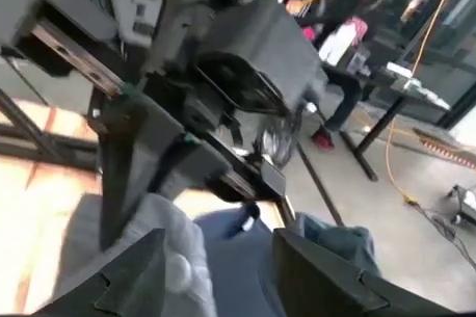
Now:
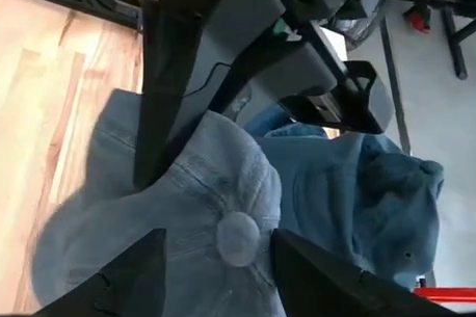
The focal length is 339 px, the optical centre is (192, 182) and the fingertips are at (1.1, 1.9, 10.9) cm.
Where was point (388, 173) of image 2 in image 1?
[331, 244]
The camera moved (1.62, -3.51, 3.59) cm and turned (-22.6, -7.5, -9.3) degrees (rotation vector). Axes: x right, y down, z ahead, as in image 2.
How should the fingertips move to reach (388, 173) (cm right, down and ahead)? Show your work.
Match in image 1: (331, 244)
Lens distortion: small
With the camera's turn undone = (331, 244) rotated by (22.6, 7.5, 9.3) degrees = (383, 136)
Parallax in y = 136 − 173 = -37 px
Pixels from centre = 136 − 182 = -46 px
Depth = (focal length × move down − pixels from centre × move ahead) / parallax = (339 × (-3.51) − (-46) × 3.59) / (-37) = (-1189.89 − (-165.14)) / (-37) = -1024.75 / (-37) = 27.7 cm
Right of the camera ≈ 16.2 cm
Down from the camera ≈ -0.8 cm
From the fingertips = (right, down, depth) − fingertips = (16.2, -0.8, 27.7) − (1.1, 1.9, 10.9) = (15.1, -2.7, 16.8) cm
Between the fingers? no
